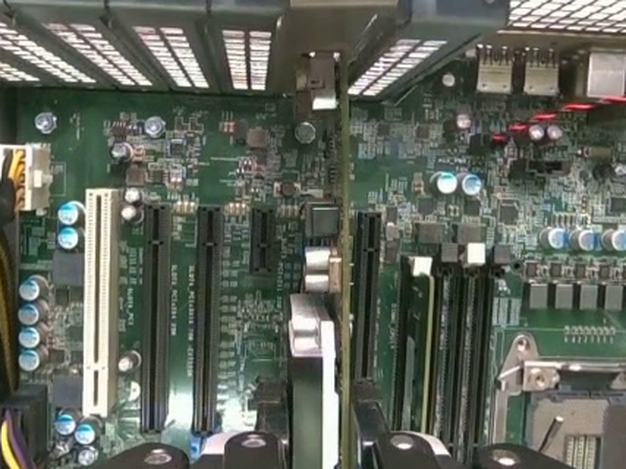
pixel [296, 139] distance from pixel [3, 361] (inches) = 5.6
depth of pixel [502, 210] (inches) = 9.3
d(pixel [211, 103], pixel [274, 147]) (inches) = 1.2
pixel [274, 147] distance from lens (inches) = 8.9
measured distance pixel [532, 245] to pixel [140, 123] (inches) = 6.5
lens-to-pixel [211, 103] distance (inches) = 8.8
